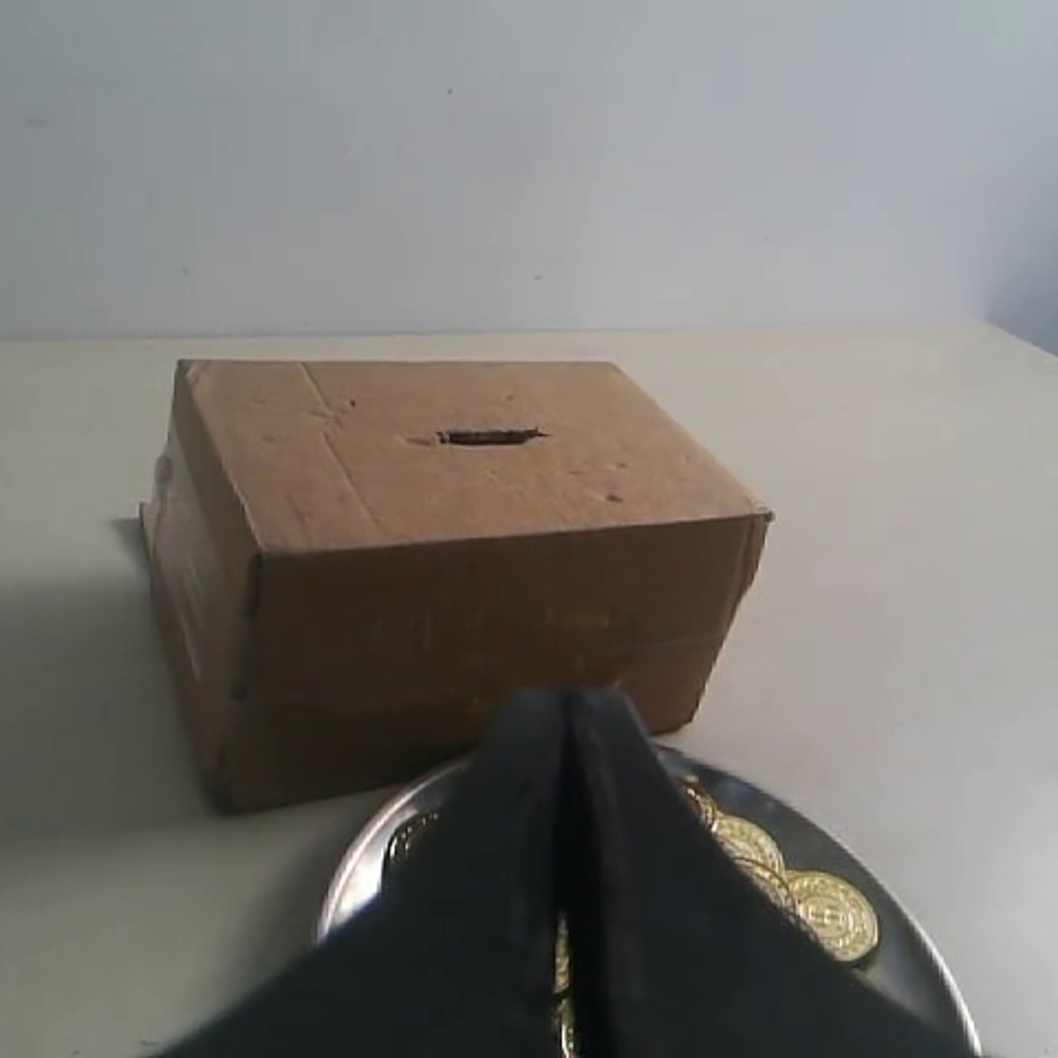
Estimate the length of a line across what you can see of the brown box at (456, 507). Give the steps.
Physical span ≈ 15.9 cm
Edge pixels: (456, 364), (456, 752)
Span in the image = 752 − 364 = 388 px
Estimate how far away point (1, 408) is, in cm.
55.7
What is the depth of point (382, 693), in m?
0.36
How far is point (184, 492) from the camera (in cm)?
39.0
